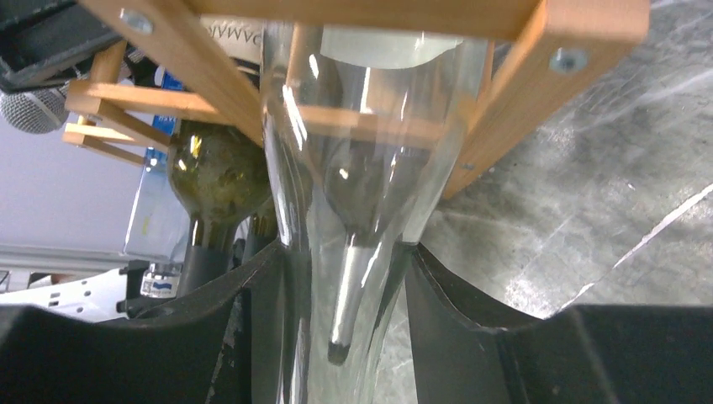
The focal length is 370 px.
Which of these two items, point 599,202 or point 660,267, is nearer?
point 660,267

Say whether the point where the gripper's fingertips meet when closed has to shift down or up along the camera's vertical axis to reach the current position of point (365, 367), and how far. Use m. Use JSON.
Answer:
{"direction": "down", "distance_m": 0.042}

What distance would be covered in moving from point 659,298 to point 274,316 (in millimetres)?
192

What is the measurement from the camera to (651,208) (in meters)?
0.193

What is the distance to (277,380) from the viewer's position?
11.4cm

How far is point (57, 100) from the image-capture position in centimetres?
35.5

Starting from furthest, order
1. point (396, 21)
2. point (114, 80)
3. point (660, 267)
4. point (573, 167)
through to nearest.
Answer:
1. point (573, 167)
2. point (114, 80)
3. point (660, 267)
4. point (396, 21)

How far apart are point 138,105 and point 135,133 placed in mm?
39

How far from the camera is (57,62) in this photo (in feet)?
0.627

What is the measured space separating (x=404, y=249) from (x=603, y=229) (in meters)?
0.146

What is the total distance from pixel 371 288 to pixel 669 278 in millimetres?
160

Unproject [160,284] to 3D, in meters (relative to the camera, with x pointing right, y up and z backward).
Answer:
(-0.222, -0.092, -0.397)

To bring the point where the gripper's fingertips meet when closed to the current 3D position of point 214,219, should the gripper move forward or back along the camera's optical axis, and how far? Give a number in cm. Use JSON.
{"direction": "forward", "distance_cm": 8.8}

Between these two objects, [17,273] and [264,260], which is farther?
[17,273]

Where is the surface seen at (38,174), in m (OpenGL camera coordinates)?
(-0.523, 0.041, -0.581)

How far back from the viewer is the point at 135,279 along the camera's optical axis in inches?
16.32

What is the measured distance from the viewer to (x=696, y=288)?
0.571 ft

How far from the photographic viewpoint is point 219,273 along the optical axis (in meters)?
0.244

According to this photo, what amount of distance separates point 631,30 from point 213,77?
0.104m

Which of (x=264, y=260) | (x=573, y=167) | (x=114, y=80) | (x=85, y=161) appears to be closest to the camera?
(x=264, y=260)

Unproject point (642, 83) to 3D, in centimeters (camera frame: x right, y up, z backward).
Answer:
(16.1, 6.7, -20.8)

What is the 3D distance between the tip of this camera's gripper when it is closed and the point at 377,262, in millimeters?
22

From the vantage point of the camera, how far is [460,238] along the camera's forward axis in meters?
0.280

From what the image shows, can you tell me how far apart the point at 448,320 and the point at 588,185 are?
0.195 m

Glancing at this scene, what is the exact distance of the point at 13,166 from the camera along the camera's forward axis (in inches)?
21.99

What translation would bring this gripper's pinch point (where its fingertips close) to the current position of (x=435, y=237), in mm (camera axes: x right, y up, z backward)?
(65, -12, -148)

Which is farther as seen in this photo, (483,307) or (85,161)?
(85,161)
